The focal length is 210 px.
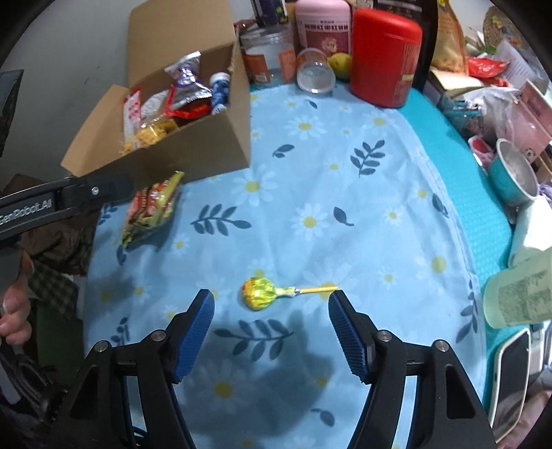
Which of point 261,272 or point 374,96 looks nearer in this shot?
point 261,272

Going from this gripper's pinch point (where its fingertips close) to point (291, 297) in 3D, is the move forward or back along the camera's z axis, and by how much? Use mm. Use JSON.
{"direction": "forward", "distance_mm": 42}

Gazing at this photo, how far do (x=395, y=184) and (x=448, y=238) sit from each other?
3.14 inches

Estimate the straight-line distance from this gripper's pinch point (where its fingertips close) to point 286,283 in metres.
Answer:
0.050

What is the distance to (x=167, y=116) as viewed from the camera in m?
0.251

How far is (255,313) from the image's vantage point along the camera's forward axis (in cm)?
17.2

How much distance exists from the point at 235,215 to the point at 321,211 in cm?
8.5

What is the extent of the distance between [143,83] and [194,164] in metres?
0.272

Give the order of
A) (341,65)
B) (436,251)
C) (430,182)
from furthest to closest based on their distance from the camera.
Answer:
(341,65) > (430,182) > (436,251)

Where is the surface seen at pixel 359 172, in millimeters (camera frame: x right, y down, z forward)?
(93, -67, 206)

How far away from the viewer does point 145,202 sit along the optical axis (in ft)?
0.634

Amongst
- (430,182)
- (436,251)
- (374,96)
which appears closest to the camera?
(436,251)

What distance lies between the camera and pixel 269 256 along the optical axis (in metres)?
0.190

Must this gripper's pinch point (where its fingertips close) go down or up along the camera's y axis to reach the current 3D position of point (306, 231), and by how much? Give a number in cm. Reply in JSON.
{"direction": "up", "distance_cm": 4.0}

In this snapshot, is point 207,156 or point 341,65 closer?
point 207,156

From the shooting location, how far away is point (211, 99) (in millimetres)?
253

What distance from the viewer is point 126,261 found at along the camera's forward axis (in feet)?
0.716

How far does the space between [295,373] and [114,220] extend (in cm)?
30.5

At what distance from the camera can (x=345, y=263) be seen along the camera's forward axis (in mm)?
174

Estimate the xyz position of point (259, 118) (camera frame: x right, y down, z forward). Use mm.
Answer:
(-17, -165, 269)

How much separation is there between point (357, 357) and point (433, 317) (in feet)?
0.423

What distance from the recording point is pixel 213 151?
20.5 centimetres

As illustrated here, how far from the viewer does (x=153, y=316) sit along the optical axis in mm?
184

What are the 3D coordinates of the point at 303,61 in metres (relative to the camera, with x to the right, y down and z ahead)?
(0.048, -0.261, 0.240)

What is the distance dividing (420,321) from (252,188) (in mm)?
210

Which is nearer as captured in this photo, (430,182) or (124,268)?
(430,182)

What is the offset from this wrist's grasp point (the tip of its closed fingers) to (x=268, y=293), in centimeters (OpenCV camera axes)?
(-0.3, 0.8, 3.2)
